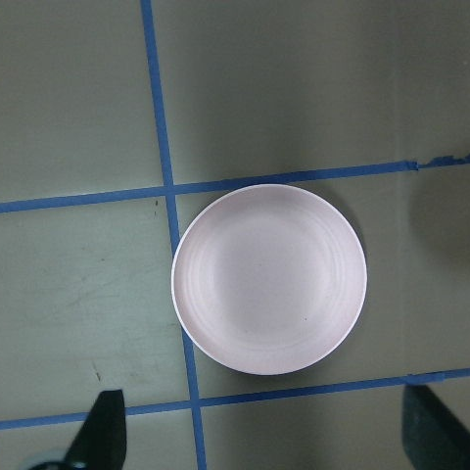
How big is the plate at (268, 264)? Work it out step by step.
Real span ≈ 20.0 cm
Edges: (171, 279), (366, 279)
Apparent span = 366 - 171 = 195 px
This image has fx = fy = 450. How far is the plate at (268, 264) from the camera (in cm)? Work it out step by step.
Depth = focal length · real span / apparent span = 450 · 20.0 / 195 = 46.2 cm
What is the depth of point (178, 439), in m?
0.52
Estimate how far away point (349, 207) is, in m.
0.48
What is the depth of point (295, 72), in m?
0.45
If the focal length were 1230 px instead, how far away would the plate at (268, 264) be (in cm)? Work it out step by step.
Depth = focal length · real span / apparent span = 1230 · 20.0 / 195 = 126.2 cm
